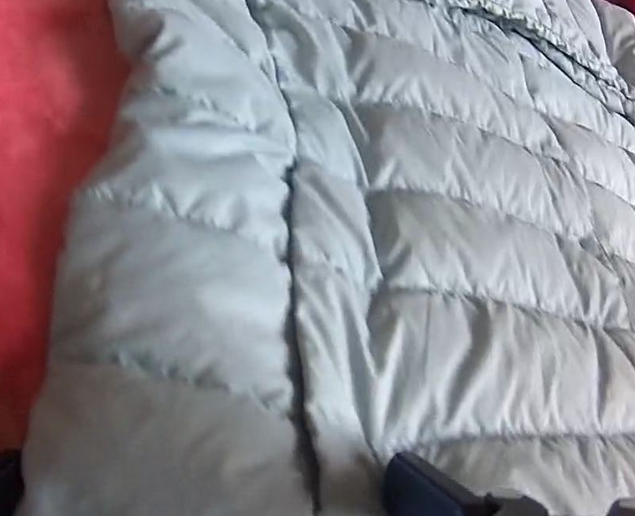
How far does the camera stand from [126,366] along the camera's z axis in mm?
124

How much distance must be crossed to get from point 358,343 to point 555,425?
7.3 centimetres

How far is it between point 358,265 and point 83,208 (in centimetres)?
7.8

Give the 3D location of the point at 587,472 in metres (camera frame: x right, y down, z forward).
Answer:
(0.088, 0.064, 0.164)

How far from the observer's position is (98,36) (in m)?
0.199

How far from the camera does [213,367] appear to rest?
13.1 cm

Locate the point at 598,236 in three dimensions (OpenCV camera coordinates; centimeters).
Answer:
(12.9, -1.2, 24.7)

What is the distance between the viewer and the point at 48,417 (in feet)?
0.372

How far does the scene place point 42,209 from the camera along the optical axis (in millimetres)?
149

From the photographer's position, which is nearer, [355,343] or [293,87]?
[355,343]

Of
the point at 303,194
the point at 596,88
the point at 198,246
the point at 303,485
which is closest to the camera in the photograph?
the point at 303,485

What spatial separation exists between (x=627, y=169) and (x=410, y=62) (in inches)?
6.04

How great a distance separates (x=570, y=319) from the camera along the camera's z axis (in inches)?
7.92

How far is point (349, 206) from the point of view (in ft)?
0.599

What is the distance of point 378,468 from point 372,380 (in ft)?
0.076

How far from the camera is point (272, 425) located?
12.9 centimetres

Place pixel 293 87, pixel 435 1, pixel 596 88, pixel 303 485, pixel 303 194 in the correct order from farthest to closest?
pixel 596 88
pixel 435 1
pixel 293 87
pixel 303 194
pixel 303 485

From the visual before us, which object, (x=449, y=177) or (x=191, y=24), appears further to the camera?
(x=449, y=177)

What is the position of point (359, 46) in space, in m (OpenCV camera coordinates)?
(0.020, -0.089, 0.239)

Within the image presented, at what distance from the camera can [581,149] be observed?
28.3cm

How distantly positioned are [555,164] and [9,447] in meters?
0.246

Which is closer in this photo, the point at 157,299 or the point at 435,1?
the point at 157,299

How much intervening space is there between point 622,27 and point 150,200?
428 mm
